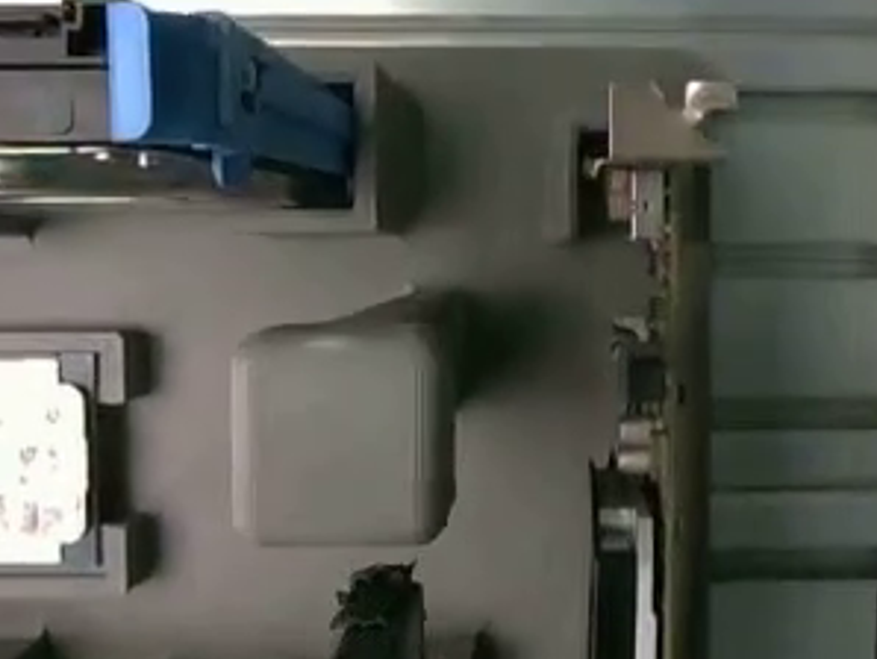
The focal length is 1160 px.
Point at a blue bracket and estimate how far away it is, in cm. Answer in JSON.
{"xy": [198, 83], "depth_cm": 14.5}
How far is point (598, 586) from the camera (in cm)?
22.2
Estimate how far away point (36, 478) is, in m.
0.278
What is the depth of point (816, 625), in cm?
30.4
